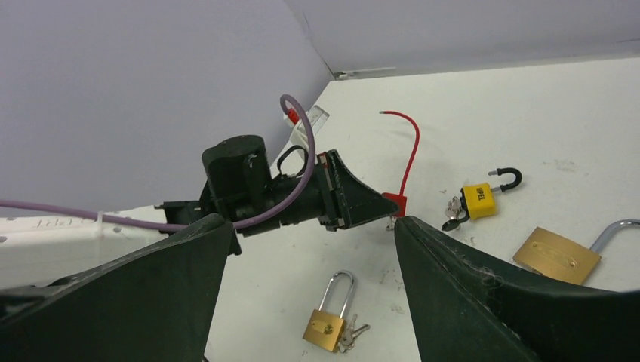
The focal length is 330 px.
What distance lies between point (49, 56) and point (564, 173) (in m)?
0.811

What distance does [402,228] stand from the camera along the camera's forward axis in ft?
0.465

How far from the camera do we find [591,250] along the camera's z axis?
35.6 centimetres

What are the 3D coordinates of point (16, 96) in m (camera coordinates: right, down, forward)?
(-0.490, -0.137, 0.527)

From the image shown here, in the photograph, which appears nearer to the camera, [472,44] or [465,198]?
[465,198]

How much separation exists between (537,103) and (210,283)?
1.878ft

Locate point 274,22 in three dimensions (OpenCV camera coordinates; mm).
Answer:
(-108, -395, 813)

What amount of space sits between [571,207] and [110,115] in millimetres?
757

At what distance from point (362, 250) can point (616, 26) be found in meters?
0.505

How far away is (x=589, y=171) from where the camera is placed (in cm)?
41.1

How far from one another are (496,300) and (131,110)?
28.34 inches

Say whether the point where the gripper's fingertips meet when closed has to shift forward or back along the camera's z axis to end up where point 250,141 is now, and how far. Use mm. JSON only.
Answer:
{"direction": "forward", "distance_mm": 218}

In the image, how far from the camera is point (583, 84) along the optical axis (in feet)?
1.605

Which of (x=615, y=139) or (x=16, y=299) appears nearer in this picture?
(x=16, y=299)

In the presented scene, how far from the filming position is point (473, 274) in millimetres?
80

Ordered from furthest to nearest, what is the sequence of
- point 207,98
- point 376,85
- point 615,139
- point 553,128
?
point 376,85 > point 207,98 > point 553,128 > point 615,139

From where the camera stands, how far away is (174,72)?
68.1 cm

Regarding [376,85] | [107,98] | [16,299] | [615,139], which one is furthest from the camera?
[376,85]

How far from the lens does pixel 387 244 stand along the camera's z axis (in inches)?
20.07

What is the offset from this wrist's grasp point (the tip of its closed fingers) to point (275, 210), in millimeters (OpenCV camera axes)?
(-44, 16, 217)

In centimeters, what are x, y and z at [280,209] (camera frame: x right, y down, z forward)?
(-4.2, 3.2, 36.7)

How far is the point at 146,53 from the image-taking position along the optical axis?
64.1 centimetres

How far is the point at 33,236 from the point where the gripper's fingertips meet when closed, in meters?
0.297

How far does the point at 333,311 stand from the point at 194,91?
53.9 centimetres

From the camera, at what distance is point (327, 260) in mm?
555

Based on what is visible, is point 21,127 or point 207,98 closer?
point 21,127

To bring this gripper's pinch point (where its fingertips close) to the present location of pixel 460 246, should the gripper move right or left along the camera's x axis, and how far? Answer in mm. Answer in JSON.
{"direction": "right", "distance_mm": 47}
